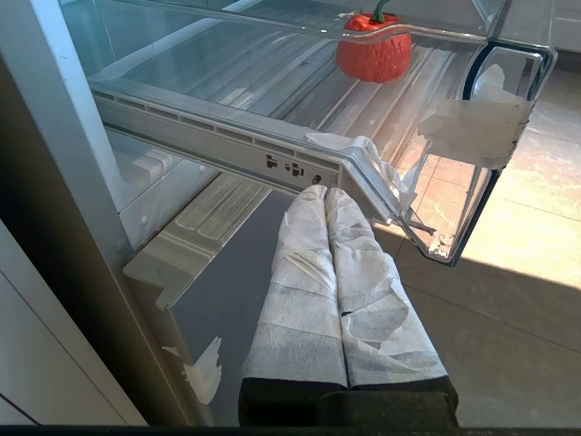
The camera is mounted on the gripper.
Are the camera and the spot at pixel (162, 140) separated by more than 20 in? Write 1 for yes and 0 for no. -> 0
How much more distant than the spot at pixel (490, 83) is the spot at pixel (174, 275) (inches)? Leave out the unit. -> 5.3
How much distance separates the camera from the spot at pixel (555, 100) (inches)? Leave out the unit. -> 82.8
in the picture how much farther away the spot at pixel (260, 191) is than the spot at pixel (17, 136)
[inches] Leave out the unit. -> 6.2
